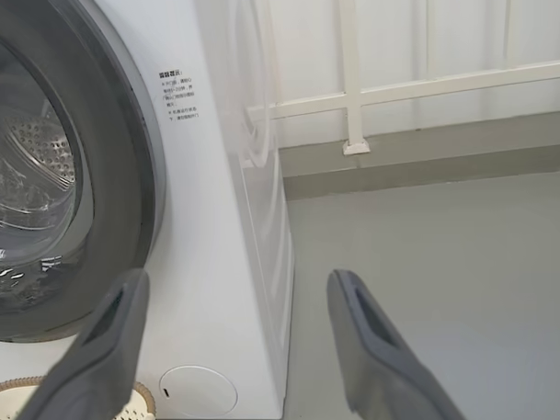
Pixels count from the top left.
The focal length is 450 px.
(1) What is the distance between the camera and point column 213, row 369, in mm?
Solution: Approx. 559 mm
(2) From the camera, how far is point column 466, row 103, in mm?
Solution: Approx. 1280 mm
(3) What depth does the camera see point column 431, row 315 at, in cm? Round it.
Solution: Approx. 78 cm
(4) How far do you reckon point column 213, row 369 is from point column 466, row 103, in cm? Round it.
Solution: Approx. 104 cm
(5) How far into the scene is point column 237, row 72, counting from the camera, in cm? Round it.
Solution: Approx. 50 cm
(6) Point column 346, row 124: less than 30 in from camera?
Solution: No
